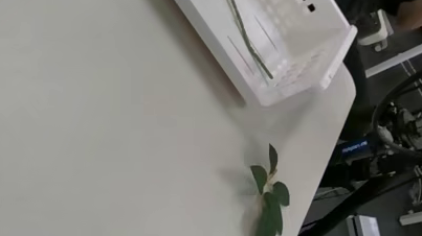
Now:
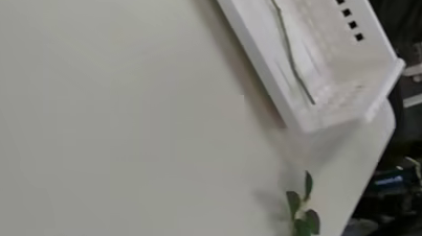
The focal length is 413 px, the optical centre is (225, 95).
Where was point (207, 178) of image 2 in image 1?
[169, 161]
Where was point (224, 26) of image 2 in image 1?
[172, 8]
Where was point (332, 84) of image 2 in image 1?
[289, 57]
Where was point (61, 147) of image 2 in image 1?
[8, 145]
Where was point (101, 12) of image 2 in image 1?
[38, 2]
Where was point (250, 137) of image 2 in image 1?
[210, 116]
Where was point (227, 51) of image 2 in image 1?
[178, 33]
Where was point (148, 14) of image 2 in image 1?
[89, 1]
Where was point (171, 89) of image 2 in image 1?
[122, 75]
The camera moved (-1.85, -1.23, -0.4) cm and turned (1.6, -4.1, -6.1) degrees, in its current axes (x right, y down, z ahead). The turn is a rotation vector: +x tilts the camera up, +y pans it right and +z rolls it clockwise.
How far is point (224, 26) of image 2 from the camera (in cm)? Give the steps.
Match in image 1: (172, 8)
Lens distortion: small
With the camera's turn undone = (172, 8) rotated by (-1.6, 4.1, 6.1) degrees = (211, 17)
Disparity in x = 211 - 224 = -13 px
Pixels from centre = 211 - 225 = -14 px
Depth = (focal length * move right - pixels from centre * move ahead) / disparity = (413 * (-1.85) - (-14) * (-0.4)) / (-13) = (-764.05 - 5.6) / (-13) = -769.65 / (-13) = 59.2 cm
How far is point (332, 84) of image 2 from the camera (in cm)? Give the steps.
Match in image 1: (289, 57)
Lens distortion: small
With the camera's turn undone = (289, 57) rotated by (-1.6, 4.1, 6.1) degrees = (323, 77)
Disparity in x = 323 - 332 = -9 px, too small to triangulate
Estimated depth ~ 75.2 cm
